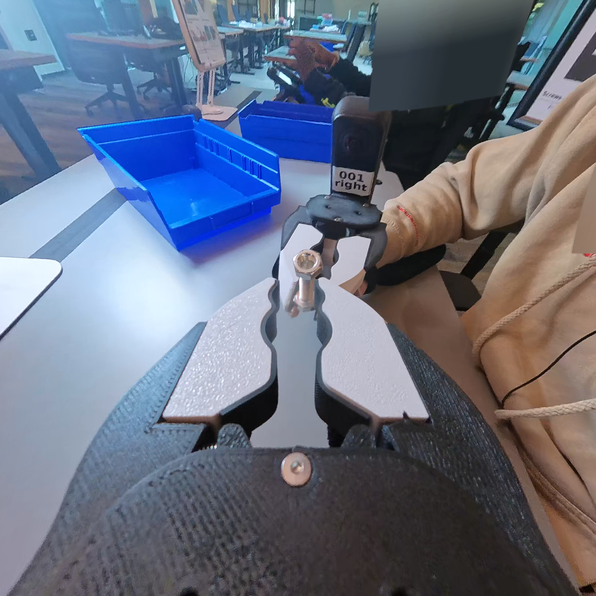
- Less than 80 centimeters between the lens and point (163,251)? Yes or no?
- yes
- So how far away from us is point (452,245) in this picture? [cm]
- 175.7 centimeters
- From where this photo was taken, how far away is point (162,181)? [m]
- 0.534 meters
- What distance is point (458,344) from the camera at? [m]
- 0.310 meters
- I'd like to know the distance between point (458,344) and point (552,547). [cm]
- 17.8 centimeters
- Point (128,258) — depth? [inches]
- 14.6 inches
